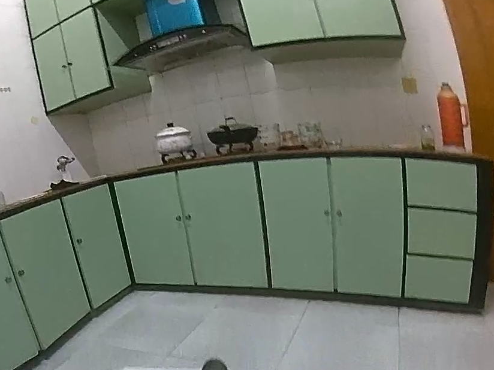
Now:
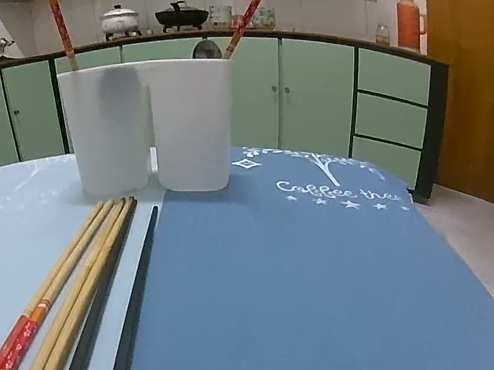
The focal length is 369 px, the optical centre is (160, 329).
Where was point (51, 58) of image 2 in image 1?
[111, 182]
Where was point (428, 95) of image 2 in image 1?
[476, 199]
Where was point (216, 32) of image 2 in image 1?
[266, 155]
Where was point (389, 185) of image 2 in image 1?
out of view
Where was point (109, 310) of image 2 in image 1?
out of view
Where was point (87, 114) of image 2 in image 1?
out of view
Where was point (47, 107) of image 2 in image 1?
[109, 233]
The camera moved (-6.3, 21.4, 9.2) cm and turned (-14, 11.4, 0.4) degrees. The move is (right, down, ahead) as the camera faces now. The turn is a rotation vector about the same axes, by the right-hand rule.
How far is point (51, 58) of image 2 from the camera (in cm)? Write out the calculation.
In image 1: (111, 182)
Lens distortion: too large to triangulate
Depth by eye: about 166.4 cm
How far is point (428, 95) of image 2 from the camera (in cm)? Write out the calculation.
In image 1: (476, 199)
Lens distortion: too large to triangulate
Depth by eye: about 108.8 cm
